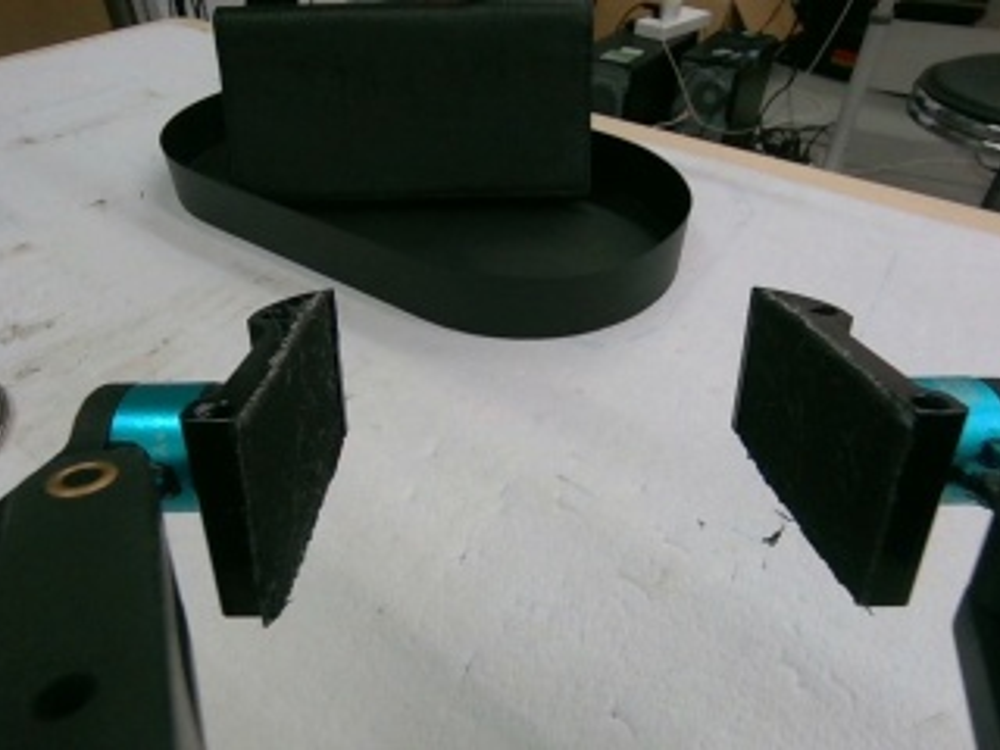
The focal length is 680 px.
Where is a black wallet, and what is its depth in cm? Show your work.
Location: (401, 101)
Endpoints: (227, 104), (590, 96)
Size in pixels = sqrt((590 - 227)**2 + (104 - 96)**2) = 363 px
Real size ~ 18.2 cm
Depth = focal length * real size / size in pixels = 680 * 18.2 / 363 = 34.1 cm
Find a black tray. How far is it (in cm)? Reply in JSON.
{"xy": [529, 251], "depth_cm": 32.6}
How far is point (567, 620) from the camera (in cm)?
18.2
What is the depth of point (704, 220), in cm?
35.4
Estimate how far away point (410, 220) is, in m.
0.351
